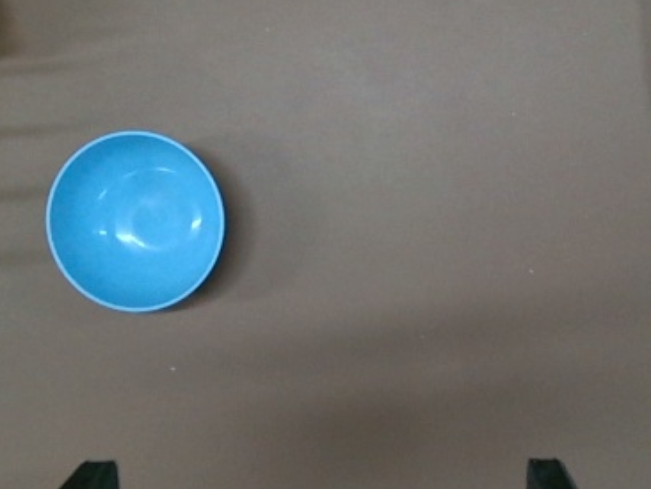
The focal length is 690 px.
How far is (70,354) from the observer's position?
0.59m

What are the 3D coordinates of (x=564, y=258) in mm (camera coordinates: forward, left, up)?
(538, -190, -11)

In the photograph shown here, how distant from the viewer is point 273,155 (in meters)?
0.56

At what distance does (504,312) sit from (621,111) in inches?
7.24

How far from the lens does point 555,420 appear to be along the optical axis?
0.55 m

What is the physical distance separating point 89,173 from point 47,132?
71mm

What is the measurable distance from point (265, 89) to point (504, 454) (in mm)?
351

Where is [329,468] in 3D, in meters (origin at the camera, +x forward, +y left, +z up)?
(0.572, -0.004, -0.183)

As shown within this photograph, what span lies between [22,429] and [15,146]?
0.24m

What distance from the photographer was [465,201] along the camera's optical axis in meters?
0.54

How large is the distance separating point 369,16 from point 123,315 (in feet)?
1.03

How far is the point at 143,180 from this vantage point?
55.3cm

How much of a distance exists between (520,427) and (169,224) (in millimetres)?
325

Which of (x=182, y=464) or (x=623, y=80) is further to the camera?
(x=182, y=464)

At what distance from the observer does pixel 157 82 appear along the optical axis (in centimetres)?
56.0

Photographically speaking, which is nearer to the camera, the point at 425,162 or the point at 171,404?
the point at 425,162

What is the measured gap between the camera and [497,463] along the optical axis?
55.7cm

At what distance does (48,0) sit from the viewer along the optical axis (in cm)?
56.4

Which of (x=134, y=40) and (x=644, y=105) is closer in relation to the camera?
(x=644, y=105)

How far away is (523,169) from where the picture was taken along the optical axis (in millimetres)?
535

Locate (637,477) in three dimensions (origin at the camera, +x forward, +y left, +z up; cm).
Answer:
(54.5, -25.1, -18.7)
